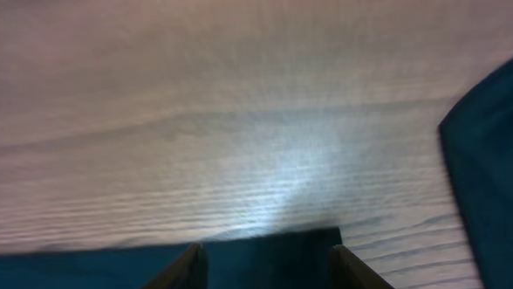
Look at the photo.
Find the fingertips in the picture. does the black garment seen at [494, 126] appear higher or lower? The black garment seen at [494, 126] is higher in the picture.
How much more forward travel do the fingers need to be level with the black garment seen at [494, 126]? About 12.1 centimetres along the axis.
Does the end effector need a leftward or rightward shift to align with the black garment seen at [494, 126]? That's right.
